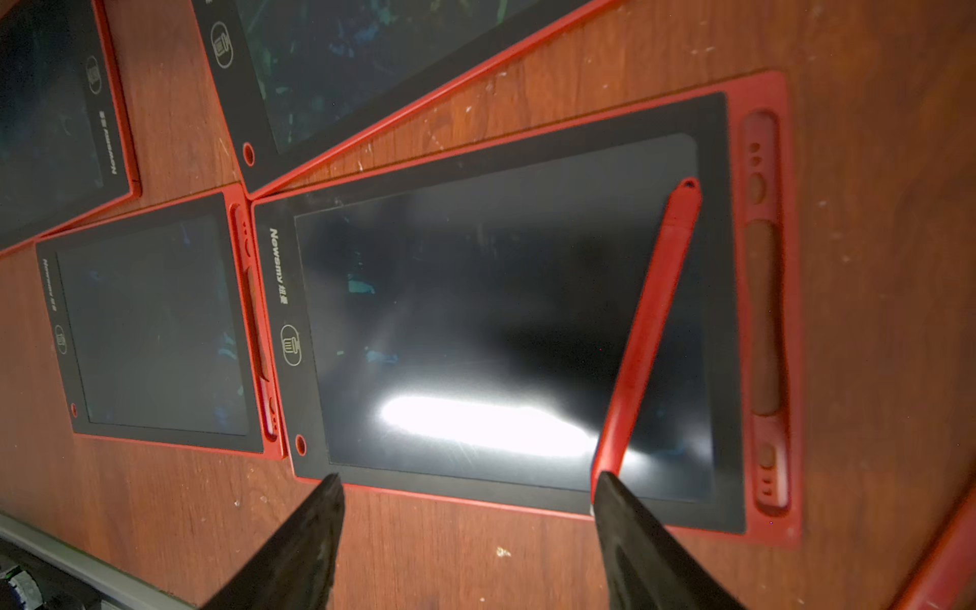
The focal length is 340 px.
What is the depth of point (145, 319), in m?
0.214
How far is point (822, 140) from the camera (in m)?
0.103
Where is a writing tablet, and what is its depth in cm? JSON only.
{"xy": [147, 293], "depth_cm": 21.0}
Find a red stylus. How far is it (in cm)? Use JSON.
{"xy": [682, 208], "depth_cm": 11.3}
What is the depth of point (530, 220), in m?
0.132
